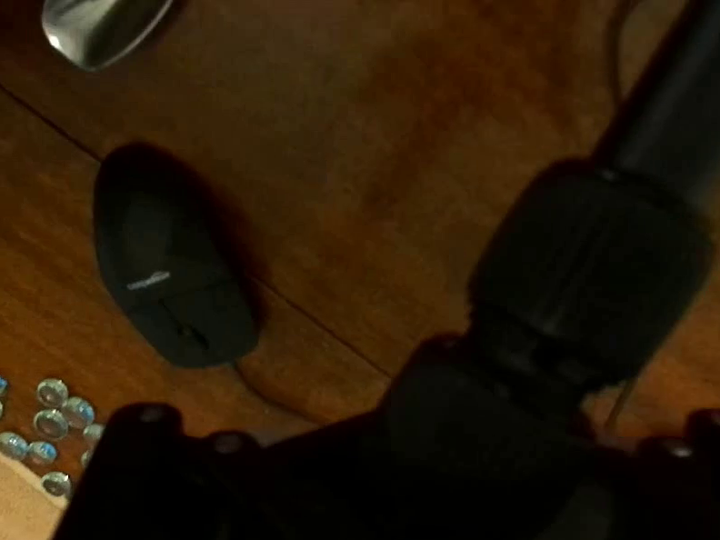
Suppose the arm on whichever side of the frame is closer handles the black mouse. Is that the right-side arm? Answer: no
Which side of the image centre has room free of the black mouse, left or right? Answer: right
